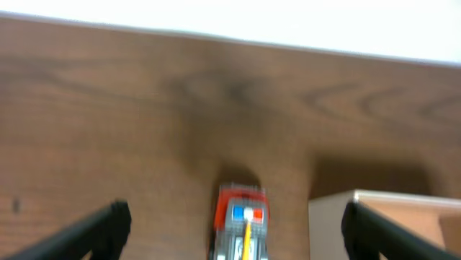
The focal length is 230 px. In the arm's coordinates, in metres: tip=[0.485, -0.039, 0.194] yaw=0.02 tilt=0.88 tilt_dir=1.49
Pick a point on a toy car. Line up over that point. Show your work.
Toy car: at (238, 241)
Spot straight below the gripper: (208, 227)
Error right in the image ≈ 0.025 m
Error up in the image ≈ -0.013 m
Image right, in the arm's axes = (cos(yaw), sin(yaw)) = (cos(0.02), sin(0.02)) = (1.000, 0.020)
Image up, in the arm's axes = (-sin(yaw), cos(yaw)) = (-0.020, 1.000)
Move = error right × image right + error up × image up = 0.025 × (1.000, 0.020) + (-0.013) × (-0.020, 1.000) = (0.025, -0.012) m
Goal = tip + move = (0.485, -0.039) + (0.025, -0.012) = (0.510, -0.051) m
Length of the move = √(0.025² + (-0.012)²) = 0.028 m
Lined up already (within 0.02 m)? 0.028 ≥ 0.02, so no
